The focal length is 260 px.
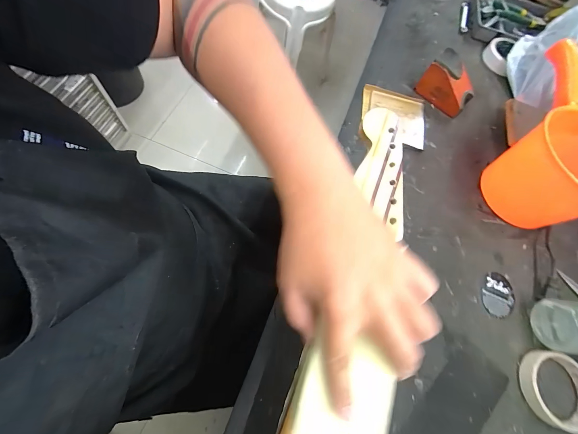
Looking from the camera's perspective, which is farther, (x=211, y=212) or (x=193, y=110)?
(x=193, y=110)

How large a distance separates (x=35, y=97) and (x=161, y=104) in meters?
1.352

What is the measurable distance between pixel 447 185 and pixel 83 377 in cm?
53.5

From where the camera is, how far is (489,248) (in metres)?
0.411

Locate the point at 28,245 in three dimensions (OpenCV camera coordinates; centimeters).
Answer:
(-15.9, 1.8, 15.8)

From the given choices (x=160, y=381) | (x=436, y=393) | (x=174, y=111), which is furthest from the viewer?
(x=174, y=111)

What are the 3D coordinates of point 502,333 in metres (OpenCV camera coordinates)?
(0.296, 0.161, 0.361)

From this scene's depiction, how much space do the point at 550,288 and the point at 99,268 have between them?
0.558 meters

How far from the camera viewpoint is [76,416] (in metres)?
0.207

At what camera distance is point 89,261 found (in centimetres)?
18.8

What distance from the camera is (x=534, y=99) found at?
19.70 inches

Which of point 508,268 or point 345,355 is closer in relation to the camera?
point 345,355

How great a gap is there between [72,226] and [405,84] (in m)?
0.601

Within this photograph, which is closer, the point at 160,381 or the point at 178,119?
the point at 160,381

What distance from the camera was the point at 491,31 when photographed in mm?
584

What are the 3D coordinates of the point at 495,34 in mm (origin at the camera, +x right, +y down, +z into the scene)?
(462, -409, 582)

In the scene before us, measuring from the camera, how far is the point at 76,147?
0.759 feet

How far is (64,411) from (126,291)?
9.4 cm

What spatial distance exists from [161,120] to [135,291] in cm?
139.6

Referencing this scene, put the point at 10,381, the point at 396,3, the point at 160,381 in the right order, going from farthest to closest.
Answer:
the point at 396,3, the point at 160,381, the point at 10,381

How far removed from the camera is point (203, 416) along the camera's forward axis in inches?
34.51

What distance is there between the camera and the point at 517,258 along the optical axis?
16.17 inches

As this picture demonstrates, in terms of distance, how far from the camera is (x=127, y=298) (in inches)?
9.84
